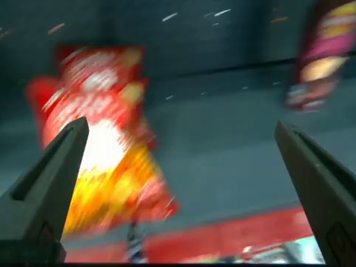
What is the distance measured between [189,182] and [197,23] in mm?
274

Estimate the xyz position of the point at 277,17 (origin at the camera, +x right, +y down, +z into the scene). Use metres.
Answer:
(0.180, -0.212, 0.460)

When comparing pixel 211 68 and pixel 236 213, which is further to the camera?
pixel 211 68

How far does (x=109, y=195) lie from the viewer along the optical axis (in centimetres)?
23.7

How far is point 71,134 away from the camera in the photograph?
4.22 inches

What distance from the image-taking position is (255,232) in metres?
0.271

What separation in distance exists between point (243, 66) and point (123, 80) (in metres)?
0.259

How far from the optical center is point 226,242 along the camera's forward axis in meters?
0.264

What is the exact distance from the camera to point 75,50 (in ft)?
1.230

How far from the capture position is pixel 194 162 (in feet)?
1.135

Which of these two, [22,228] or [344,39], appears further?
[344,39]

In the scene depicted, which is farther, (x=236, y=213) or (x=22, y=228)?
(x=236, y=213)

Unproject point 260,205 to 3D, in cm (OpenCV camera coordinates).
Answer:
(9.5, 8.3, 28.7)

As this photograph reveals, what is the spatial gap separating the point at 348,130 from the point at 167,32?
0.340 m

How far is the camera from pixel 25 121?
433 millimetres

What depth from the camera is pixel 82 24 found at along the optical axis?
14.74 inches
